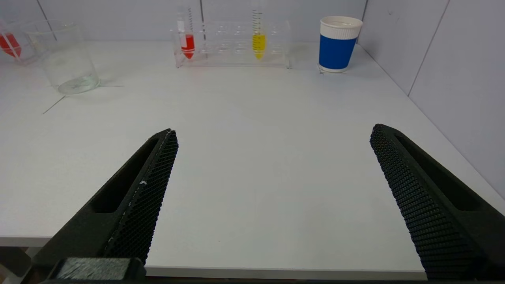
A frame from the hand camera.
Q: Is the blue-and-white cup's width under 6 inches?
A: Yes
Q: How far away from the viewer does the blue-and-white cup sit? Round it. Write numbers in words.
A: Eighteen inches
Q: Please, the length of the blue-and-white cup? Round it. Write numbers in words.
A: Four inches
